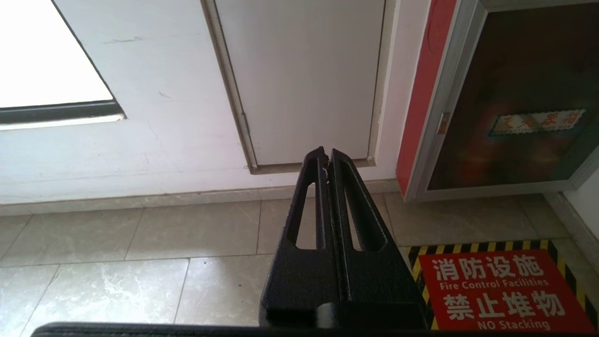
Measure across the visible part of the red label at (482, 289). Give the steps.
Real size ≈ 51.8 cm
Edge pixels: (427, 288), (571, 291)
Apparent size = √((571 − 427)² + (291 − 288)²) = 144 px
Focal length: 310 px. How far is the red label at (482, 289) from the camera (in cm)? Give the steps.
Depth = focal length × real size / apparent size = 310 × 51.8 / 144 = 111.5 cm
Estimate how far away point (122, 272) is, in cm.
133.2
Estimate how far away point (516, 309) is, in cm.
110.6
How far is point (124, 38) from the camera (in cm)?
95.0
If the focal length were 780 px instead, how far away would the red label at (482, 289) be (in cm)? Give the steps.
Depth = focal length × real size / apparent size = 780 × 51.8 / 144 = 280.6 cm
